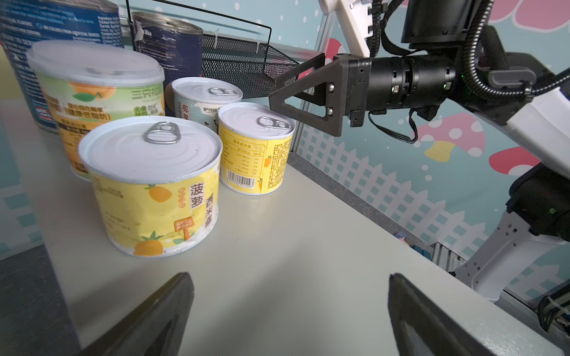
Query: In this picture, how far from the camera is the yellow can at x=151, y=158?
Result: The depth is 0.115 meters.
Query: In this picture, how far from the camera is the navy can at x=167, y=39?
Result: The depth is 0.219 meters.
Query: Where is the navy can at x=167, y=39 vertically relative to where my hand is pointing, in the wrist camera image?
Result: Moving 0.112 meters up aligns it.
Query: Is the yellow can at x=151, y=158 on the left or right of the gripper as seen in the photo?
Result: I'd say left.
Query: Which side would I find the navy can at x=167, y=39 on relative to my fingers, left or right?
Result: I'd say left.
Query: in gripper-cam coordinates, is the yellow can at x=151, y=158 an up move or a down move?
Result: Up in the wrist-cam view.
